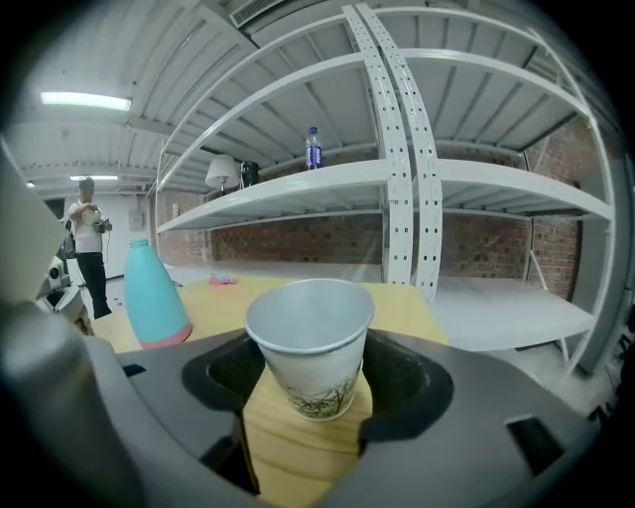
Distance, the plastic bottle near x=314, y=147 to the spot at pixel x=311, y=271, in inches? 25.2 in.
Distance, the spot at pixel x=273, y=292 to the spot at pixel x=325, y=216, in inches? 39.0 in.
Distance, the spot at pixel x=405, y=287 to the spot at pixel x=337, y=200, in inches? 16.8 in.
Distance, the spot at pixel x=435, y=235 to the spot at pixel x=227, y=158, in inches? 43.0 in.
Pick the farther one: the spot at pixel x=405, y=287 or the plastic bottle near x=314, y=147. The plastic bottle near x=314, y=147.
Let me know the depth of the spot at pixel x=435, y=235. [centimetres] 26.7 cm.
